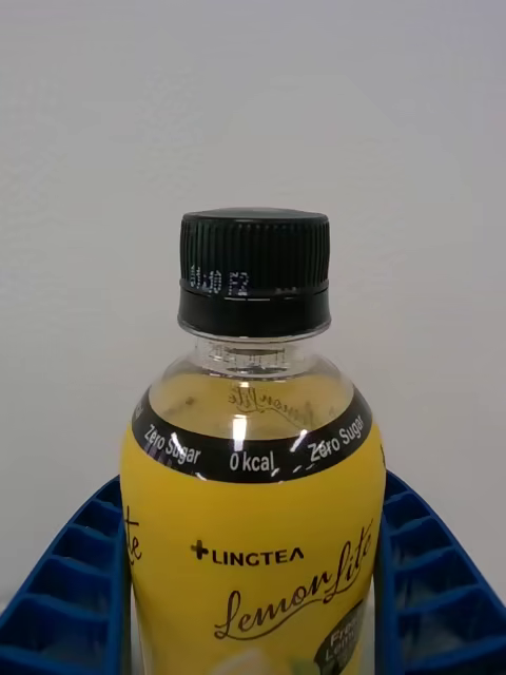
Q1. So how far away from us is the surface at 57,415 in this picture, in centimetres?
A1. about 25.2cm

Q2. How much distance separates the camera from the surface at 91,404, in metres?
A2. about 0.249m

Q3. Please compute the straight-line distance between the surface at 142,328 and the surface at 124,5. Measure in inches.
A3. about 6.4in

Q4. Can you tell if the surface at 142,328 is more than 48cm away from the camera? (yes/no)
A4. no

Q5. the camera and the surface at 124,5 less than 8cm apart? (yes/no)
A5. no

